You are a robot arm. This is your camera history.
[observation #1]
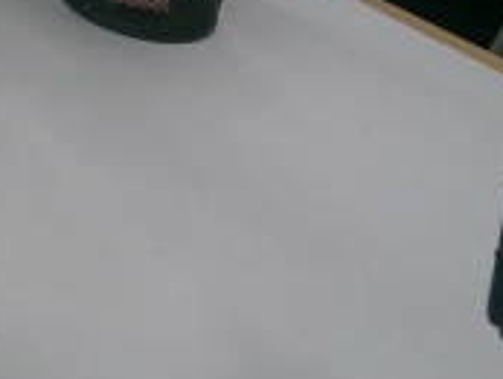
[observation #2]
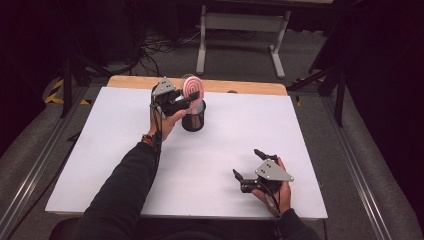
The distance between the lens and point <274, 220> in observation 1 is 22 cm.
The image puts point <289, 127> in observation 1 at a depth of 28 cm.
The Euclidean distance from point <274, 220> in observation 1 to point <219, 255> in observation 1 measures 3 cm.
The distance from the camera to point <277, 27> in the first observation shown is 36 cm.
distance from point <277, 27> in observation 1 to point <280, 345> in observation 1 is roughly 23 cm
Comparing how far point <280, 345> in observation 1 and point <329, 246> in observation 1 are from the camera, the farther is point <329, 246> in observation 1.
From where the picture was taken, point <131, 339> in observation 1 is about 16 cm away.
